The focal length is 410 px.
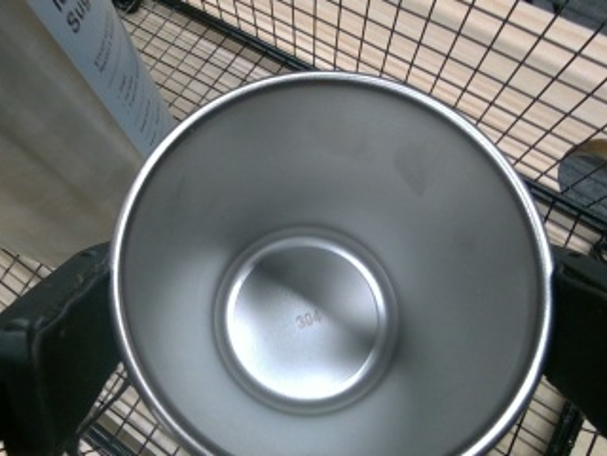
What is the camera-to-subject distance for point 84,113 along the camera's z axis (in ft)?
0.343

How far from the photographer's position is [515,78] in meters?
0.227

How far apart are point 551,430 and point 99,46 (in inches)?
8.46

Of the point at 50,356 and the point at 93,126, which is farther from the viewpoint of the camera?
the point at 93,126

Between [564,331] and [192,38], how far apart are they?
0.234m

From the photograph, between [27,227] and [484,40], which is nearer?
[27,227]

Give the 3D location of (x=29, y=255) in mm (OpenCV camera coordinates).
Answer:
(-102, 10, 148)

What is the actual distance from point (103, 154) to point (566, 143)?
217mm

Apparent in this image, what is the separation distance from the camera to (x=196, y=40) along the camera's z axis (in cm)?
23.5

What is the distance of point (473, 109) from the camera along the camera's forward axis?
22.3 centimetres

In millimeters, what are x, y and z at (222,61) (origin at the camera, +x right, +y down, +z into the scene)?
(-46, -94, 231)

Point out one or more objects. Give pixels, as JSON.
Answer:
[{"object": "cup", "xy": [331, 276]}]

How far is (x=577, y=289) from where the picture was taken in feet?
0.240

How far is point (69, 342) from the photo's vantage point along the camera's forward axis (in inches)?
2.46

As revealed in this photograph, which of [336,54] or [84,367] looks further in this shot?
[336,54]

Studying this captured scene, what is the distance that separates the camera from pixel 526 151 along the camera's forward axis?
21.4cm

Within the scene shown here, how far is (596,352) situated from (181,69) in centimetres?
22.7

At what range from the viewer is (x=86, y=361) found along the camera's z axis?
6.8 cm
